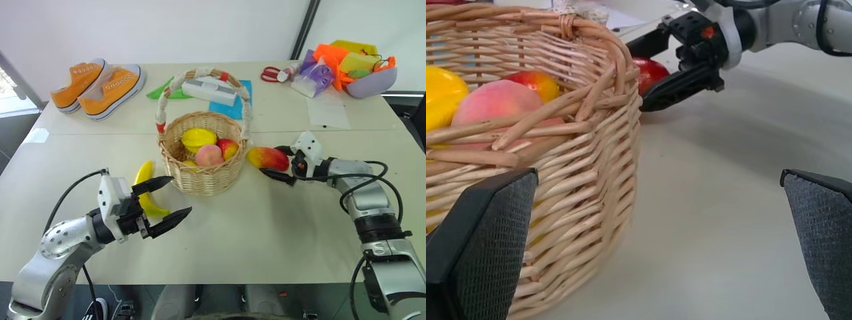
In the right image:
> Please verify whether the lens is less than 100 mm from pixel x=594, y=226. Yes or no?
no
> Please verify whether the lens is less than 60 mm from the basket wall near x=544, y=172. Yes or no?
no
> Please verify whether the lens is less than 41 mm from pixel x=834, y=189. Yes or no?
no
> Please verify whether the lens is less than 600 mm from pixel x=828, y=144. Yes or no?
yes
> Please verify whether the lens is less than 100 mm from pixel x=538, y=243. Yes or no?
no
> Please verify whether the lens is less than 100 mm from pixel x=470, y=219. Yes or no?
yes
